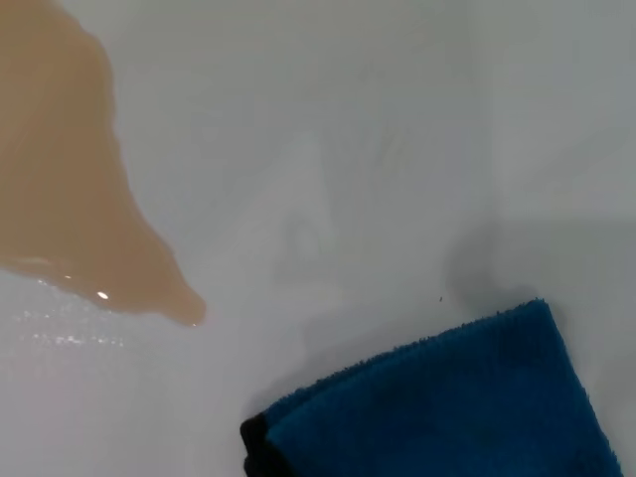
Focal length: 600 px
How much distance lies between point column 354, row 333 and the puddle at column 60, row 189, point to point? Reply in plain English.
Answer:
Between point column 354, row 333 and the puddle at column 60, row 189, the distance is 12 cm.
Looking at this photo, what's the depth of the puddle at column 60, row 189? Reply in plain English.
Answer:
The z-distance from the camera to the puddle at column 60, row 189 is 23 cm.
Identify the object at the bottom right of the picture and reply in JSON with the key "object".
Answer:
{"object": "blue cloth"}
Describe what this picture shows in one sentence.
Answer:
A tan liquid spill lies on a shiny white surface, with a blue cloth held at its dark corner near the bottom of the view.
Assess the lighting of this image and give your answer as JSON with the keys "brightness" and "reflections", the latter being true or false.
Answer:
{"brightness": "somewhat dim", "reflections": true}
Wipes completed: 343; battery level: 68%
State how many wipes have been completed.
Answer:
343 wipes have been completed.
